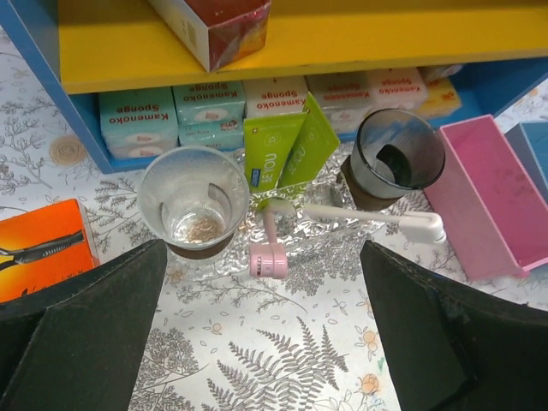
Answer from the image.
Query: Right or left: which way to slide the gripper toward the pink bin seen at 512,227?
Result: Right
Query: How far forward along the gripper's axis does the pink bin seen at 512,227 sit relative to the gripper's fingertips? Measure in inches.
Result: 6.0 inches
